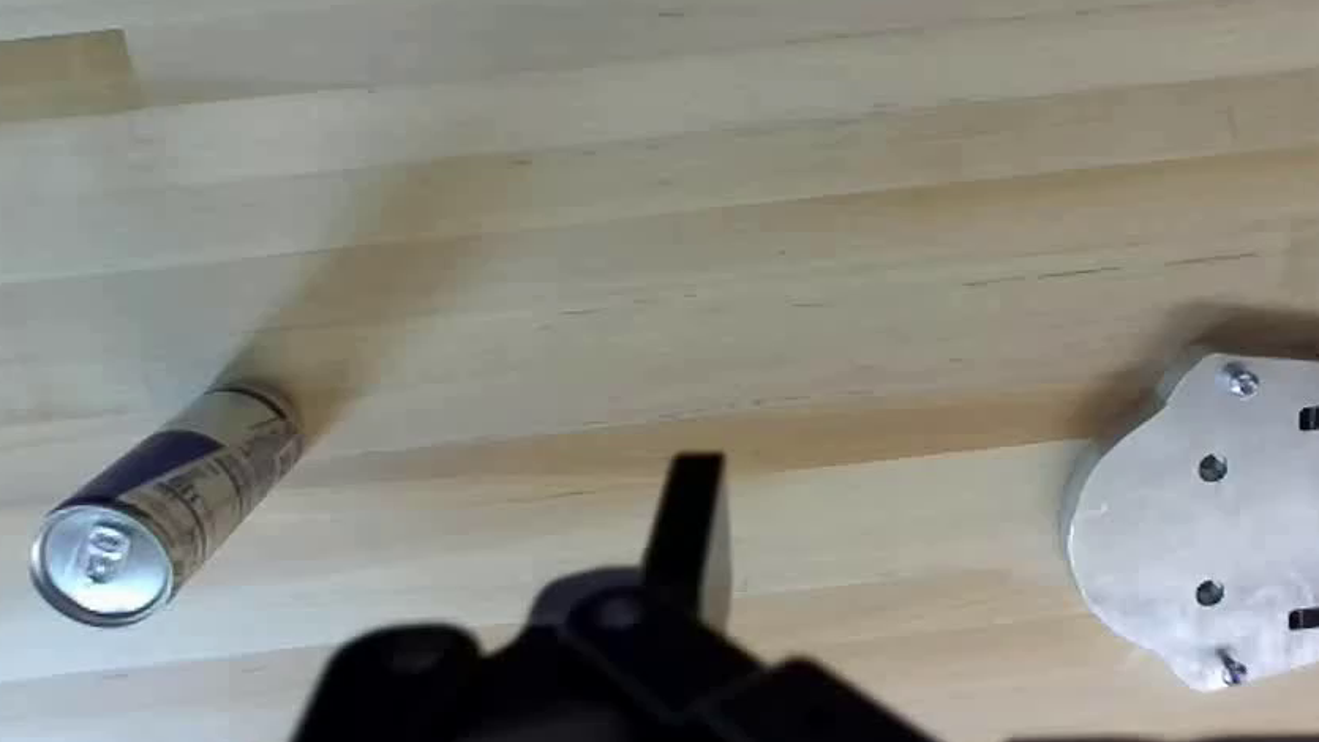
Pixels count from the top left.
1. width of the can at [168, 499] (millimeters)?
55 millimeters.
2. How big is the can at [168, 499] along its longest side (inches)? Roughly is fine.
5 inches.
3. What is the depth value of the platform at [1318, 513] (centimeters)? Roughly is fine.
58 centimeters.
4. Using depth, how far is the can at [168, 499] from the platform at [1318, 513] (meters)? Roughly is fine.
0.52 meters.
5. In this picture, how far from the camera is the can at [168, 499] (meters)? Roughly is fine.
0.44 meters.
